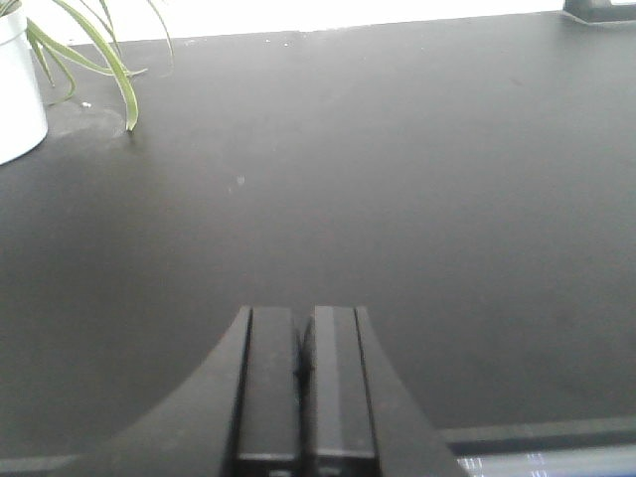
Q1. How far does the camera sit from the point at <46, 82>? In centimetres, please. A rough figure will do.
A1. It's about 70 cm away.

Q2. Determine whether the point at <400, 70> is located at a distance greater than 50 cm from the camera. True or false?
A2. True

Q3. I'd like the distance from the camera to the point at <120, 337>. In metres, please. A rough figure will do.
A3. 0.30 m from the camera.

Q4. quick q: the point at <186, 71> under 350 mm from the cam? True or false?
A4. False

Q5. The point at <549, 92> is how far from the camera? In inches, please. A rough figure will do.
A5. Roughly 22 in.

